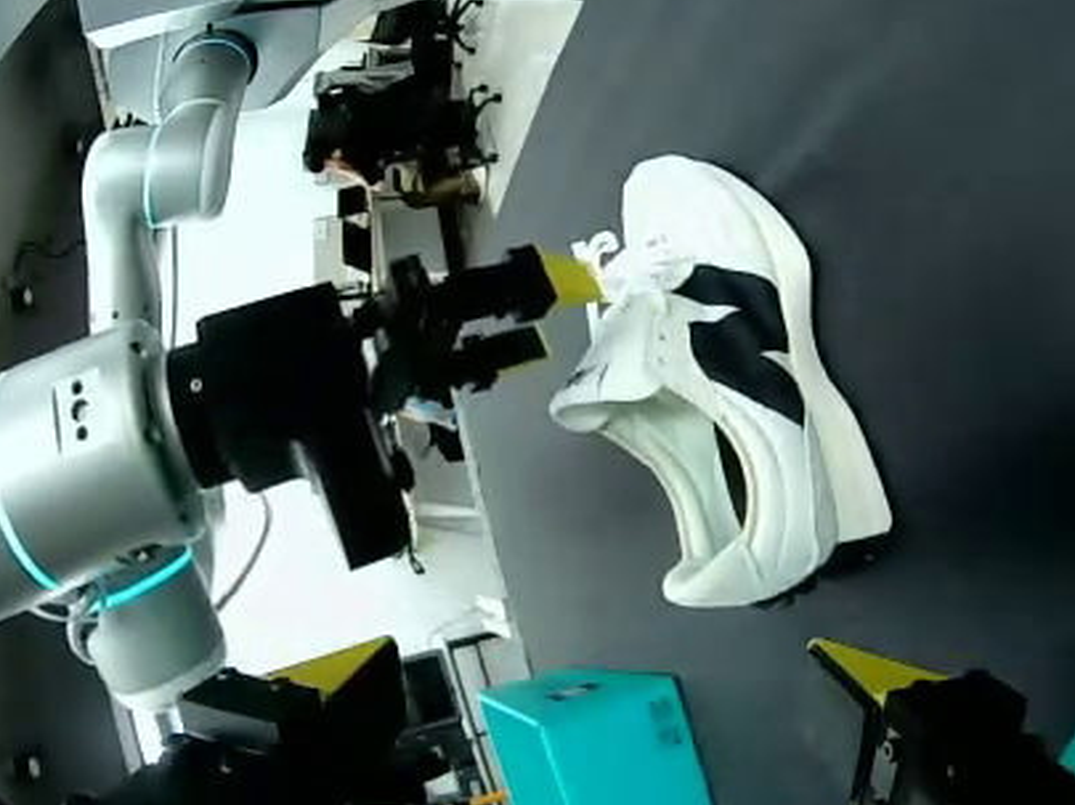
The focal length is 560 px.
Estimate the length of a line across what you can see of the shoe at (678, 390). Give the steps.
Physical size: about 14.2 cm
Edges: (568, 427), (812, 346)
Apparent size = sqrt((812 - 568)^2 + (427 - 346)^2) = 257 px
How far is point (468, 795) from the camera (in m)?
2.339
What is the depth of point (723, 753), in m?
0.443
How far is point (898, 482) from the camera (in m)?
0.266
